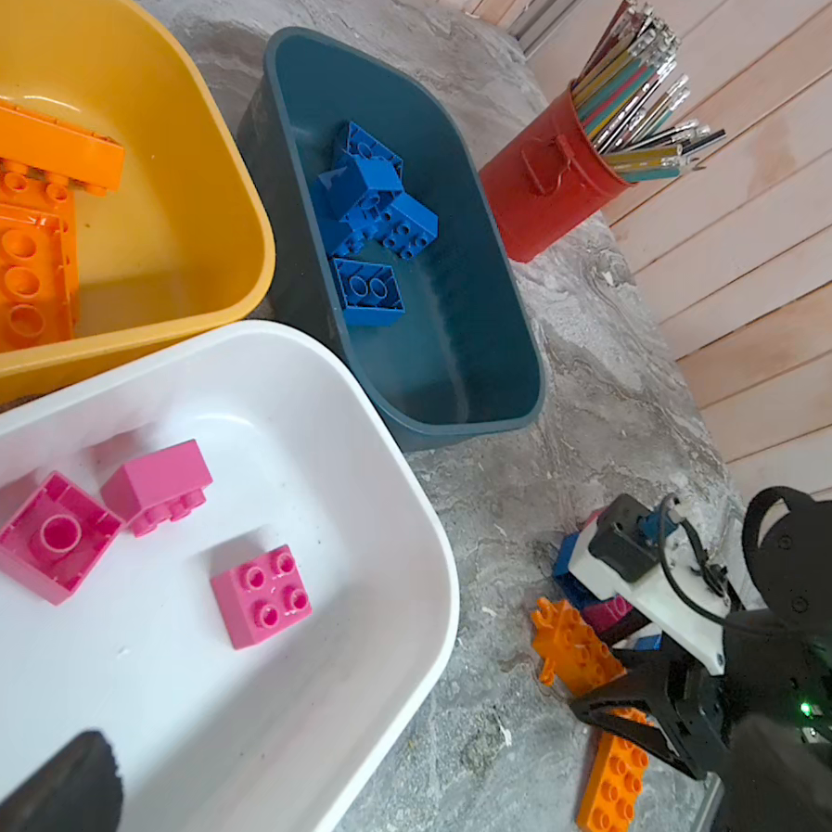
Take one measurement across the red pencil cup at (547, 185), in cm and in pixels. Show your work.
Real size ≈ 8.5 cm
Edges: (513, 140), (577, 225)
Size in pixels = √((577 - 513)² + (225 - 140)²) = 106 px
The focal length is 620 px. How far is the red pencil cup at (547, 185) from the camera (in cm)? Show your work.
Distance from the camera = focal length × real size / size in pixels = 620 × 8.5 / 106 = 49.7 cm
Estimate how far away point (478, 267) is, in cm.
43.8
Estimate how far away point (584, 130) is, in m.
0.48
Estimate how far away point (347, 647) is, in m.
0.30
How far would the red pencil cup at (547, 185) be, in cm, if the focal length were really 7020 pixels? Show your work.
Distance from the camera = focal length × real size / size in pixels = 7020 × 8.5 / 106 = 562.9 cm
